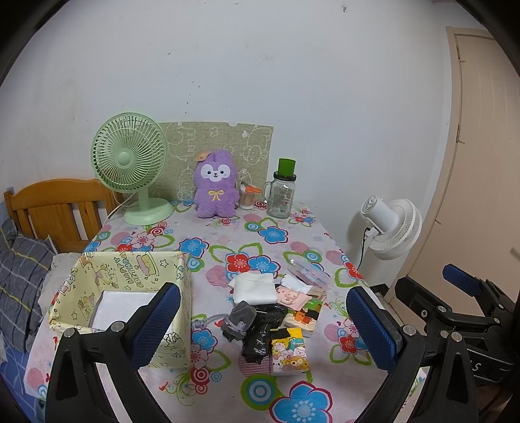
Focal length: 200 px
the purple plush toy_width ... 12.6 centimetres
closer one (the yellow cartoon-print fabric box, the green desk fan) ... the yellow cartoon-print fabric box
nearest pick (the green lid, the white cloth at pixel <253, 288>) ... the white cloth
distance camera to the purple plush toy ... 57.8 centimetres
